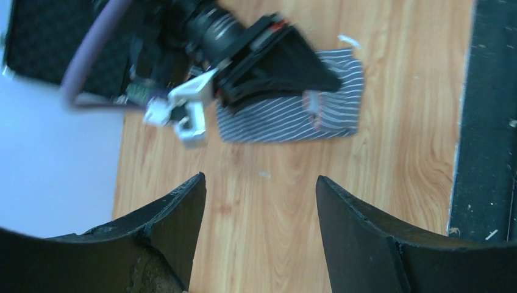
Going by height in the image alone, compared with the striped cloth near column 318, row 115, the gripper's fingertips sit lower.
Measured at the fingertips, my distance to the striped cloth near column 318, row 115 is 15.7 cm.
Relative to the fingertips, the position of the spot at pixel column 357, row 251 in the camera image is lower.
